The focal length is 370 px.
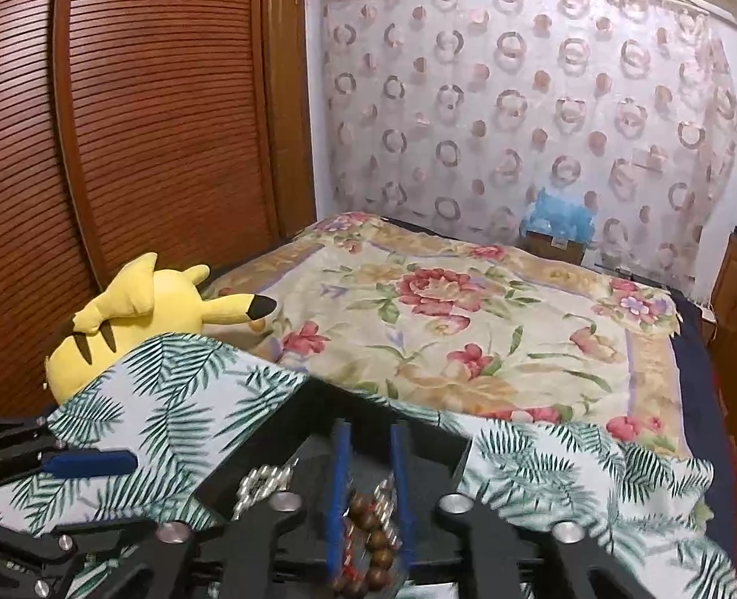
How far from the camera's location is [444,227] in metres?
2.071

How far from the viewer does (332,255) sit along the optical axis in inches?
48.20

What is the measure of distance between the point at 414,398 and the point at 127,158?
36.88 inches

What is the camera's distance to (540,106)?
1.498m

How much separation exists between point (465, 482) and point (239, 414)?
0.668ft

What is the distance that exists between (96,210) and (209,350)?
68.6cm

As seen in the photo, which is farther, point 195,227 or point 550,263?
point 550,263

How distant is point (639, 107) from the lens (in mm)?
1213

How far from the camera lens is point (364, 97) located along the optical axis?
1912 mm

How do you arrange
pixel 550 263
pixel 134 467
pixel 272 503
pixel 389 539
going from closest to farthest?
pixel 272 503 → pixel 134 467 → pixel 389 539 → pixel 550 263

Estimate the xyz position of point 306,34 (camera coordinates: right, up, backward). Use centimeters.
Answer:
(-38.3, 168.8, -182.7)

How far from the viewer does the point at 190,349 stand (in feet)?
1.288

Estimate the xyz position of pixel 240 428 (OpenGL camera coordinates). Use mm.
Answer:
(-112, -111, -290)

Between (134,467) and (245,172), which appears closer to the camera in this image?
(134,467)

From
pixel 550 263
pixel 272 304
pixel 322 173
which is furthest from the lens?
pixel 322 173

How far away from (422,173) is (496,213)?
472 millimetres

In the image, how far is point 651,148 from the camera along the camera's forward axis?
1.265 m

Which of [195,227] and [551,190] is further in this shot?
[551,190]

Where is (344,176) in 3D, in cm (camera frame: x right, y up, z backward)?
(-15.3, 78.8, -224.3)

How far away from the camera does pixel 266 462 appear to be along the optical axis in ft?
0.766

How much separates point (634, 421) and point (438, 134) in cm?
170.2

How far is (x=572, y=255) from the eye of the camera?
1529 mm

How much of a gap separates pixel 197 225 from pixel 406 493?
1.151 metres
